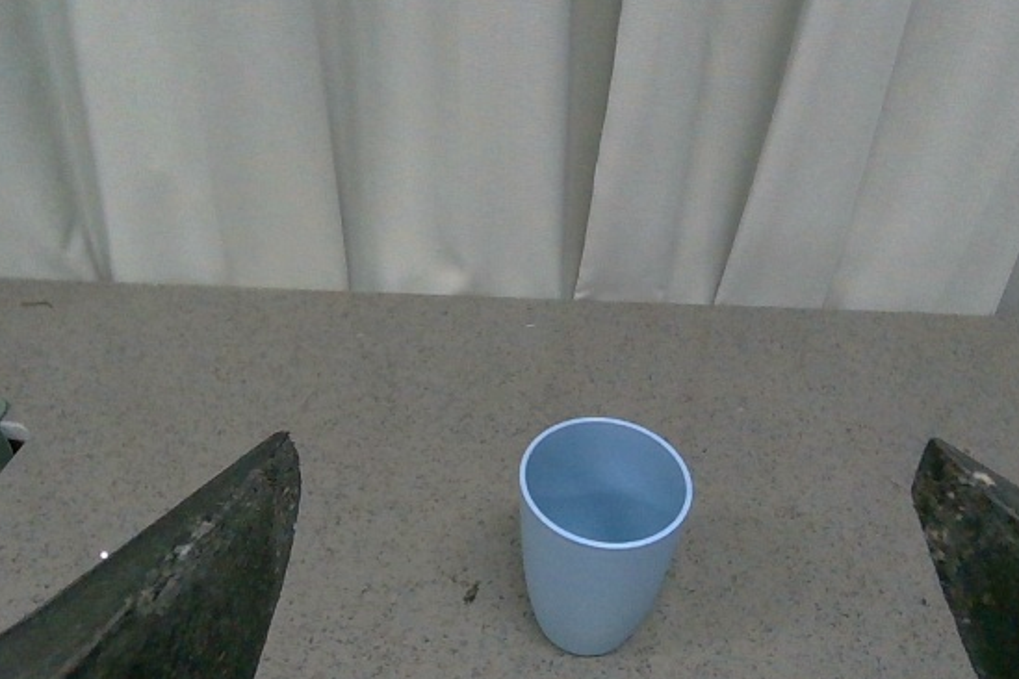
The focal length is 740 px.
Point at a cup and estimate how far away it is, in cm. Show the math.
Pixel: (606, 485)
Edges: (606, 418), (606, 652)
Size in the image = 652 - 418 = 234 px
Real size ≈ 11.4 cm
Depth = focal length · real size / size in the image = 740 · 11.4 / 234 = 36.1 cm
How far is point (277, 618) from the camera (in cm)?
37.8
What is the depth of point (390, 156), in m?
0.601
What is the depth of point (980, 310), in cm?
68.1
